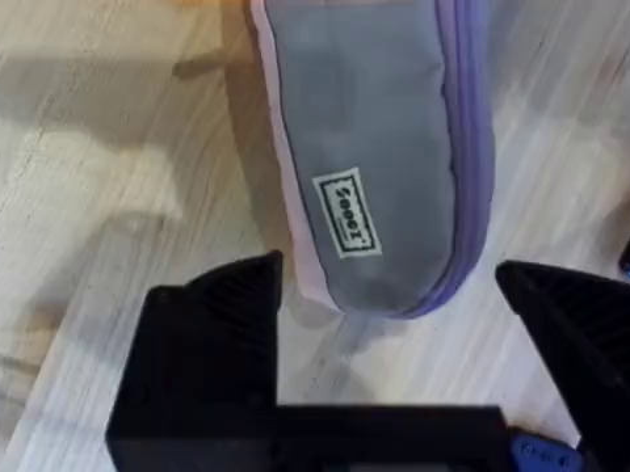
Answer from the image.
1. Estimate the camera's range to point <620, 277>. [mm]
349 millimetres.
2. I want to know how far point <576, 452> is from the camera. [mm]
350 millimetres.
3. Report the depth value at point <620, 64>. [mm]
321 millimetres.
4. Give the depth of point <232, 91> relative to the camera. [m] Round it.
0.24 metres.
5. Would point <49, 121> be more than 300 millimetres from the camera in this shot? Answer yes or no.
No.
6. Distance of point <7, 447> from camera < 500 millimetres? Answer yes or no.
Yes.
